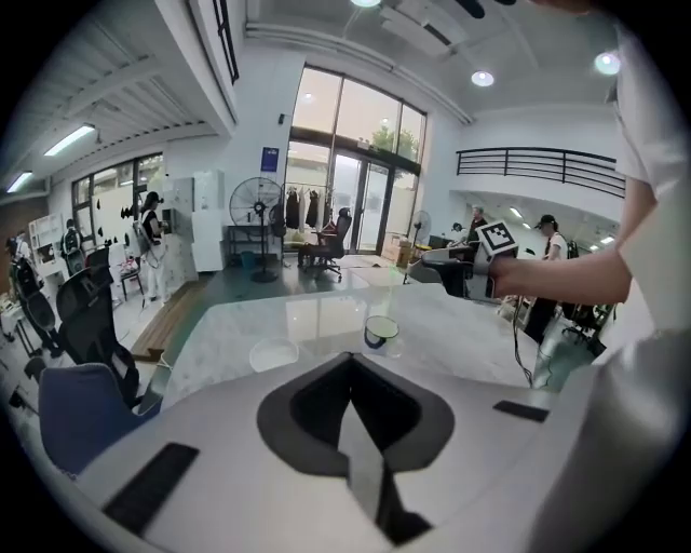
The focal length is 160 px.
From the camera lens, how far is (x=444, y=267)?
0.993 feet

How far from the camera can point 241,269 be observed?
8.301ft

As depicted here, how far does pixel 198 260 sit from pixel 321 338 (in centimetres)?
296.8

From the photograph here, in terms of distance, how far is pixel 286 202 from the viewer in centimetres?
287.1

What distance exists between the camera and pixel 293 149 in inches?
105.08

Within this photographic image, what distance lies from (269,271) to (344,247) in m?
2.003

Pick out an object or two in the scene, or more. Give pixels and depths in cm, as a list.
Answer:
- bowl (274, 353): 30.6 cm
- cup (381, 331): 32.8 cm

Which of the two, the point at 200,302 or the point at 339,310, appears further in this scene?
the point at 200,302

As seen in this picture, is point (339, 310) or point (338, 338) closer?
point (338, 338)

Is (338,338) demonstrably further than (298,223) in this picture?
No

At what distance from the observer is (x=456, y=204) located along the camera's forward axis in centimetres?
440.1

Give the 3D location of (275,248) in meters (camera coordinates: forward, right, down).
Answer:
(3.058, -1.420, -0.508)

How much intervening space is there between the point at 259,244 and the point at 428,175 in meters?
4.424

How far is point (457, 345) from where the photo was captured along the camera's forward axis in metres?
0.418

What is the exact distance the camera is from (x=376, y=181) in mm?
3671

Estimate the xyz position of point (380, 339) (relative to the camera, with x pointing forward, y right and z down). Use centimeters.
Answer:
(31.6, 6.7, 13.3)

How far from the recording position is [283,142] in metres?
2.355

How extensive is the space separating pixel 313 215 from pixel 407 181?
280.2cm
